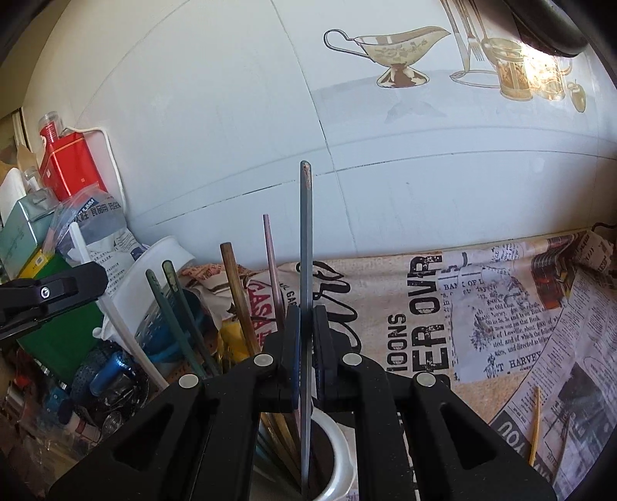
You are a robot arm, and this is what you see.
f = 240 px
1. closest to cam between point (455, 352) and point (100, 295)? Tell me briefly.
I'd say point (100, 295).
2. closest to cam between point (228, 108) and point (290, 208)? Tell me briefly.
The nearer one is point (228, 108).
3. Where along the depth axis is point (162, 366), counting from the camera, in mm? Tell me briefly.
Roughly 279 mm from the viewpoint.
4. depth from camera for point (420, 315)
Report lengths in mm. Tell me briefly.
It's roughly 267 mm from the lens.
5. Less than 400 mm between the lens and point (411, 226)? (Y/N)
Y
